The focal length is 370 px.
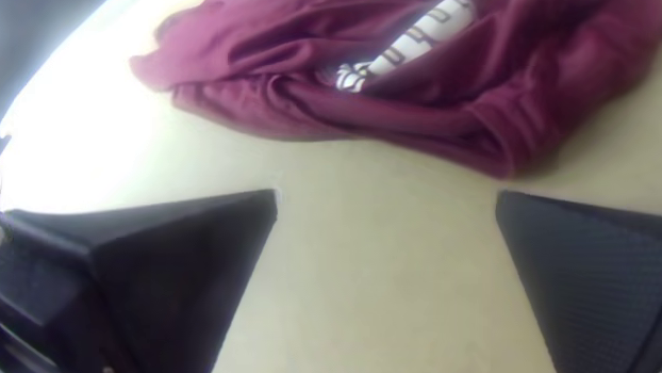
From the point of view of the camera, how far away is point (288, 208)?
8.86 inches

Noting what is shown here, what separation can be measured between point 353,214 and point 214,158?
12.6cm

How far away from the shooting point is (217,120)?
0.971 feet

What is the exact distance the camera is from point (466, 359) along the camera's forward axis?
5.76 inches

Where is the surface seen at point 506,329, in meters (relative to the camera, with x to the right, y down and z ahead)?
(0.076, 0.070, 0.146)

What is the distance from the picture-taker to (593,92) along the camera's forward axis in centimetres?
17.4

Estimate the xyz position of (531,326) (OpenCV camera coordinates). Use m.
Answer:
(0.087, 0.070, 0.142)

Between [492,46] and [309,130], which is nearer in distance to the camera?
[492,46]

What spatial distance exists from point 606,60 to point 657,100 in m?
0.05

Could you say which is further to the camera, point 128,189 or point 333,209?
point 128,189

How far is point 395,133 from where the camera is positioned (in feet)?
0.70

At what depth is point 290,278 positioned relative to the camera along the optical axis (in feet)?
0.66

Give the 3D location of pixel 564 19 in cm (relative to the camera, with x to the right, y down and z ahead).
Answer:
(15.1, -10.3, 18.3)

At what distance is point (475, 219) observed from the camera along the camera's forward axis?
0.18 metres

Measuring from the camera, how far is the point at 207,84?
319mm

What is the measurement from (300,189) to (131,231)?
174 millimetres

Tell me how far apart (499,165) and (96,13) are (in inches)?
47.54

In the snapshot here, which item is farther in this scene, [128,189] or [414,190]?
[128,189]

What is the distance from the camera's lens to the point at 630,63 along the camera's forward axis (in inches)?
6.70

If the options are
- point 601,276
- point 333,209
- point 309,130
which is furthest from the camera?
point 309,130

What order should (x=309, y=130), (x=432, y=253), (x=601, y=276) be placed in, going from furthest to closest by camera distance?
(x=309, y=130)
(x=432, y=253)
(x=601, y=276)

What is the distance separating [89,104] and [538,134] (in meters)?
0.53

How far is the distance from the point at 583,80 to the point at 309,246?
189mm
